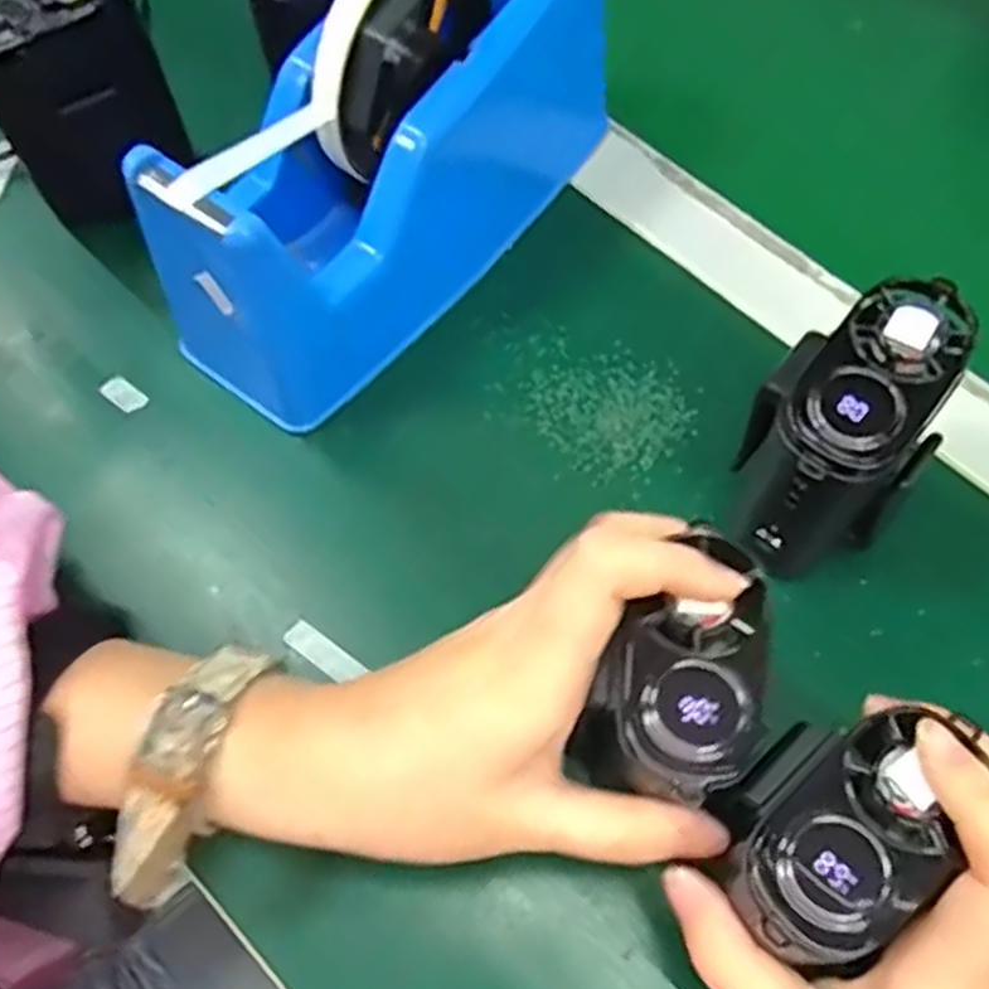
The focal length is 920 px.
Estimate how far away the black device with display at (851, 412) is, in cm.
30.2
